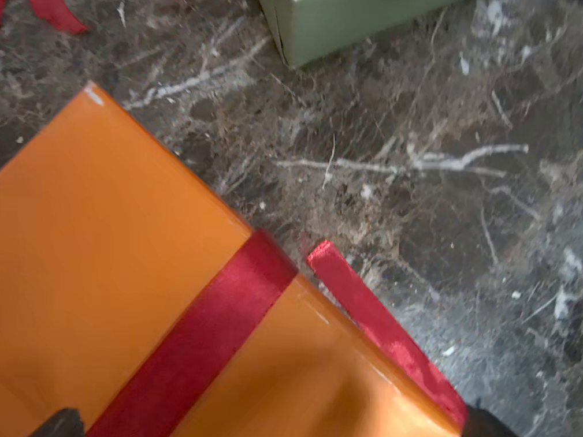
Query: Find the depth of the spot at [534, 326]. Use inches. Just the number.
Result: 10.0
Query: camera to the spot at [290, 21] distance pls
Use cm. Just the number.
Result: 21.9
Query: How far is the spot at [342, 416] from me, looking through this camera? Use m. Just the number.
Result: 0.124
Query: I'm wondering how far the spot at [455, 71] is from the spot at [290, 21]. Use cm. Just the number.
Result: 12.8
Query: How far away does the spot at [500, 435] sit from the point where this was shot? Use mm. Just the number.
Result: 86
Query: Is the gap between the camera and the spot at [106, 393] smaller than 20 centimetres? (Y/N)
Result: Y
